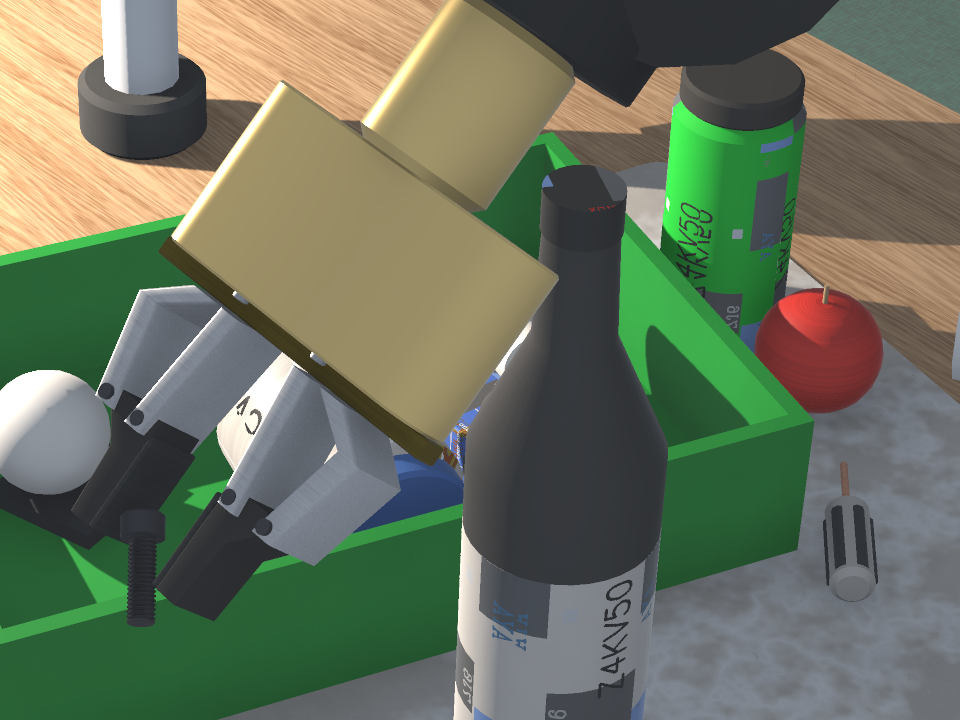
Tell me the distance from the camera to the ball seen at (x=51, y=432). 1.29 metres
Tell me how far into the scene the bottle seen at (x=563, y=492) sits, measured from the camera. 1.05 metres
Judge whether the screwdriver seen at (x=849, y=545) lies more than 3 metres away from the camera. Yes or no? no
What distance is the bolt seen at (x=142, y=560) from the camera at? 0.79 metres
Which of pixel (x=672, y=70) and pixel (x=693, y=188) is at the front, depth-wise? pixel (x=693, y=188)
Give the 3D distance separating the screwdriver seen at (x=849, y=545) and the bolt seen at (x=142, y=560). 0.57 metres
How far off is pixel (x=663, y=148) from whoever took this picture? 1.61 metres
